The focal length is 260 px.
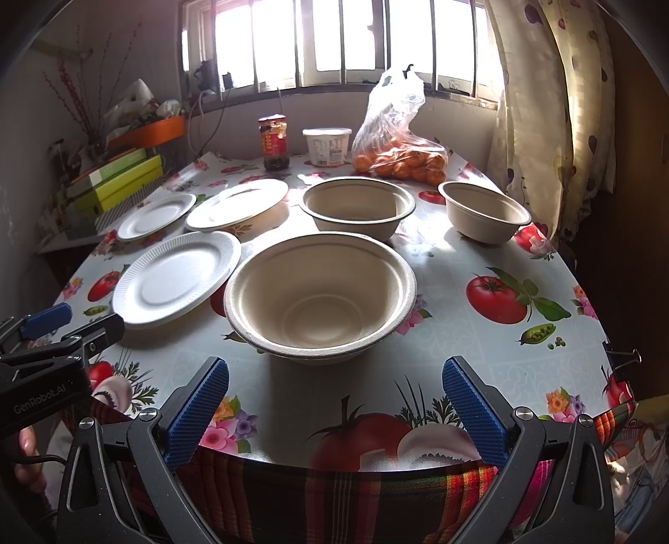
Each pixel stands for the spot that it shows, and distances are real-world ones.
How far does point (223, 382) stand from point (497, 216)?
379 millimetres

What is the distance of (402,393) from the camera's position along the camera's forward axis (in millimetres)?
150

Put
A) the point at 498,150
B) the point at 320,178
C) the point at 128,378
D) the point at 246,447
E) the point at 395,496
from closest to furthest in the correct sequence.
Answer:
the point at 395,496 < the point at 246,447 < the point at 128,378 < the point at 320,178 < the point at 498,150

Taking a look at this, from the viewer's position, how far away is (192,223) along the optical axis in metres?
0.35

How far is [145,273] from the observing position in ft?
0.87

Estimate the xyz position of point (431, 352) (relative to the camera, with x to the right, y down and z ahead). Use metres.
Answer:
(0.072, 0.051, 0.174)

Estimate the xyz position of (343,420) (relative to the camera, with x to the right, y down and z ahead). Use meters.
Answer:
(0.006, 0.083, 0.139)

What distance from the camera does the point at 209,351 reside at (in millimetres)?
182

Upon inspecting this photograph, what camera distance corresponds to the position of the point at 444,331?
0.614 feet

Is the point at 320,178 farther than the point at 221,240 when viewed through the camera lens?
Yes

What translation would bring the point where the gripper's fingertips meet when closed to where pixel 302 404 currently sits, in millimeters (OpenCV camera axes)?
(-21, 41, 19)

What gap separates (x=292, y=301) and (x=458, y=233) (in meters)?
0.23

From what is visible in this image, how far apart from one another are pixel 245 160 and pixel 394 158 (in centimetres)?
52.9

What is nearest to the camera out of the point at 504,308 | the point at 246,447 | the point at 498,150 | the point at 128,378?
the point at 246,447

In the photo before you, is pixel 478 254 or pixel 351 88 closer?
pixel 478 254

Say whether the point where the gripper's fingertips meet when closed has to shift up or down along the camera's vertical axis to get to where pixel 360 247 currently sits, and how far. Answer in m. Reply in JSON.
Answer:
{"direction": "up", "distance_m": 0.066}

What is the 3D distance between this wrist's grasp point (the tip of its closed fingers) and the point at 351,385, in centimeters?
4.3

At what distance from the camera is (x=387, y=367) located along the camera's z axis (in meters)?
0.17

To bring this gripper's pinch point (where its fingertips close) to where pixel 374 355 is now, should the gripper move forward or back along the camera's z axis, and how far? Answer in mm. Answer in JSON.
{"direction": "forward", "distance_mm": 46}

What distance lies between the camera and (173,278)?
10.08 inches

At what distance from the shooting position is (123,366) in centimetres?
16.3

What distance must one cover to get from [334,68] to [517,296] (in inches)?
32.84

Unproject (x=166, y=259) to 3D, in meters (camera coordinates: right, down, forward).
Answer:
(-0.222, -0.031, 0.288)

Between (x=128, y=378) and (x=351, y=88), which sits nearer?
(x=128, y=378)

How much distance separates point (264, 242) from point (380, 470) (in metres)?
0.27

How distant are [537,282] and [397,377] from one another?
0.21 m

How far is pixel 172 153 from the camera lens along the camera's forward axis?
67.7 cm
